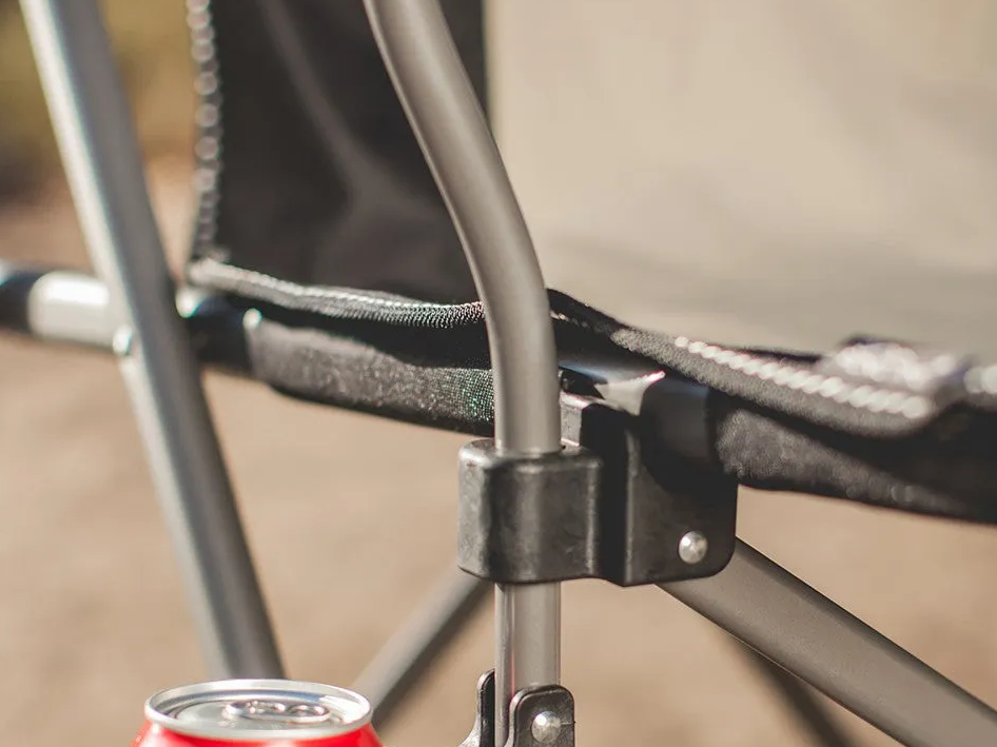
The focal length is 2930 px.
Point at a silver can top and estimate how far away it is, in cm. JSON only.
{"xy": [258, 710], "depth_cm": 72.6}
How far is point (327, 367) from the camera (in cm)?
88.3
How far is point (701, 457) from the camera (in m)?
0.742
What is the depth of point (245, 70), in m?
1.018
